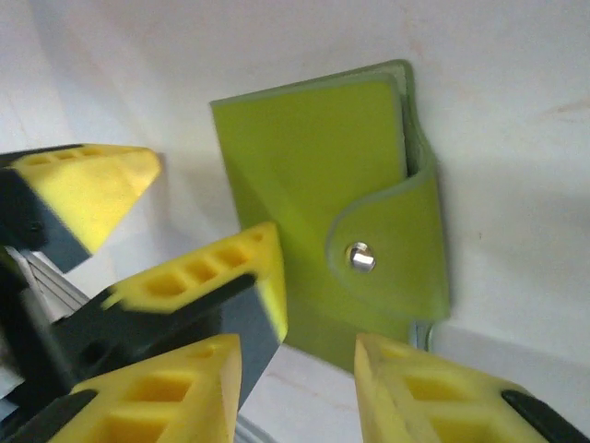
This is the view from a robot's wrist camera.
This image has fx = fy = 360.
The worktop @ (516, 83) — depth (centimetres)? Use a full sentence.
In camera coordinates, the worktop @ (516, 83) has a depth of 8.5 centimetres.
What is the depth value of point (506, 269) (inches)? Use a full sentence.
From the viewpoint of this photo, point (506, 269) is 4.0 inches away.
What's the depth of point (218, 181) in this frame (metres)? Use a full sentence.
The distance from the camera to point (218, 181) is 0.176 metres.
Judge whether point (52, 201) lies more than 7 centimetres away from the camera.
yes
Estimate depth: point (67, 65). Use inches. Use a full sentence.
From the lens, point (67, 65) is about 9.3 inches away.
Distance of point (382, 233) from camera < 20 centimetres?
yes
